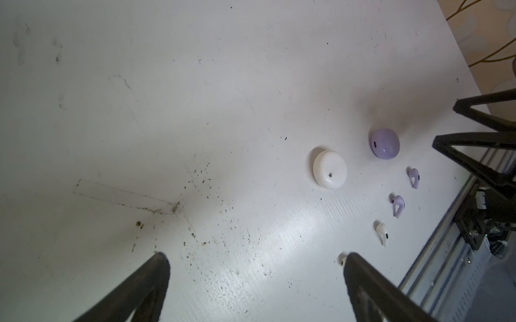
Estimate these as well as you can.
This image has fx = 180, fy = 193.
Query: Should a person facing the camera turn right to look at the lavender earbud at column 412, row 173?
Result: No
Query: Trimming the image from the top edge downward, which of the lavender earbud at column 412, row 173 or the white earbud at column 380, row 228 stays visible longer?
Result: The white earbud
